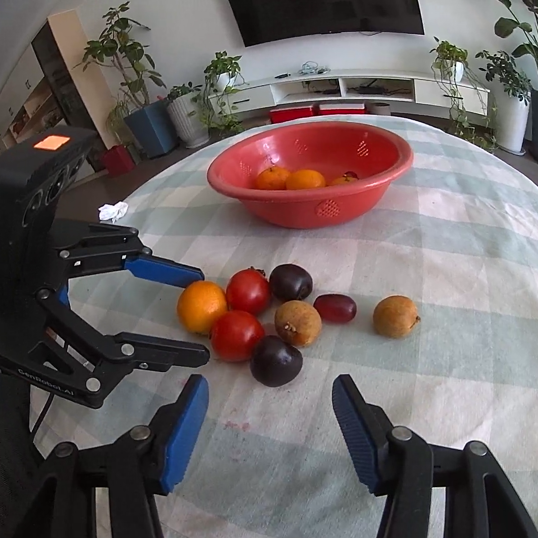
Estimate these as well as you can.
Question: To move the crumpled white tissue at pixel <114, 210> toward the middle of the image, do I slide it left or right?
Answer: right

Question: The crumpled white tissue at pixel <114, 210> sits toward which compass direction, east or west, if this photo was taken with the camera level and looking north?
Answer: west

